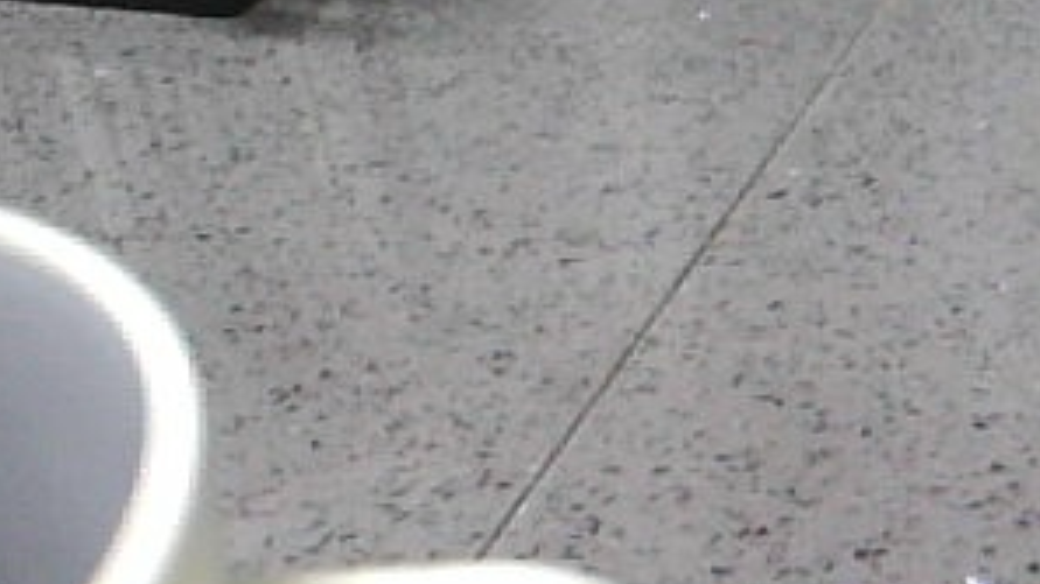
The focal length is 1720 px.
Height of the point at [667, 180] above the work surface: 0 millimeters
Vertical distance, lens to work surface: 148 millimeters
